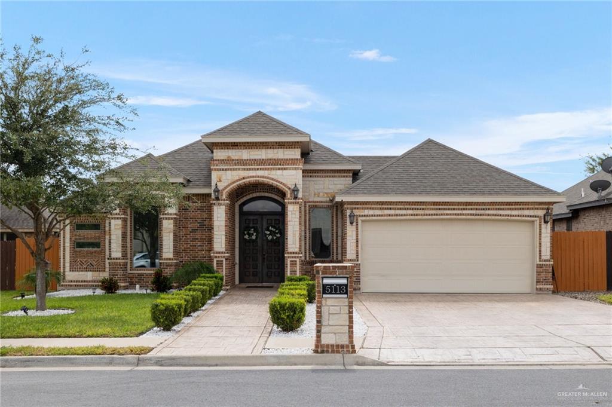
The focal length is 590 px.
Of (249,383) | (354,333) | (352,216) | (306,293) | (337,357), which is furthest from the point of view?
(352,216)

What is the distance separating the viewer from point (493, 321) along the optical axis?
42.0 feet

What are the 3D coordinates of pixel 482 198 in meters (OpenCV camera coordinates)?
(5.60, -0.15, 18.64)

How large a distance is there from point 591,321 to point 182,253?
12.9 metres

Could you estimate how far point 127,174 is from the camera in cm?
1542

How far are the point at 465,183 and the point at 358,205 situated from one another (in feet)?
11.9

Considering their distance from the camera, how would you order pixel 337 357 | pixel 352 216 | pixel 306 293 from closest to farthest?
1. pixel 337 357
2. pixel 306 293
3. pixel 352 216

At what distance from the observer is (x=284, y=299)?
38.1 ft

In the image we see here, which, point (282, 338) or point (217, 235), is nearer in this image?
point (282, 338)

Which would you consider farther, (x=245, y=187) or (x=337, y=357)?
(x=245, y=187)

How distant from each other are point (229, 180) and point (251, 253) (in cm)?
327

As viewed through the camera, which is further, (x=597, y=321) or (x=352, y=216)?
(x=352, y=216)

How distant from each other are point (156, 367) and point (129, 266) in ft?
38.0

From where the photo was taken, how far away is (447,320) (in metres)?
13.0

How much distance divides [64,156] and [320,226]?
9579 millimetres

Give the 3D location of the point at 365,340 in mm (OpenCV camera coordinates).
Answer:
(1069, 2470, 10555)

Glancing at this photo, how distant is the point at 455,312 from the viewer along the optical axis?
47.2ft

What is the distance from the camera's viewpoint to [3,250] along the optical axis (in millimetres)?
20766

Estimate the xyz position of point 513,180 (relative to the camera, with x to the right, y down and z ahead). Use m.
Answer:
(6.85, -0.77, 19.38)

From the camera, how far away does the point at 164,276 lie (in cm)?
1905

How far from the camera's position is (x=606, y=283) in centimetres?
1950

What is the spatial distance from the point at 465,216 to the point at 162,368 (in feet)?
40.9

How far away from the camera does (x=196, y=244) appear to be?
20.3 m
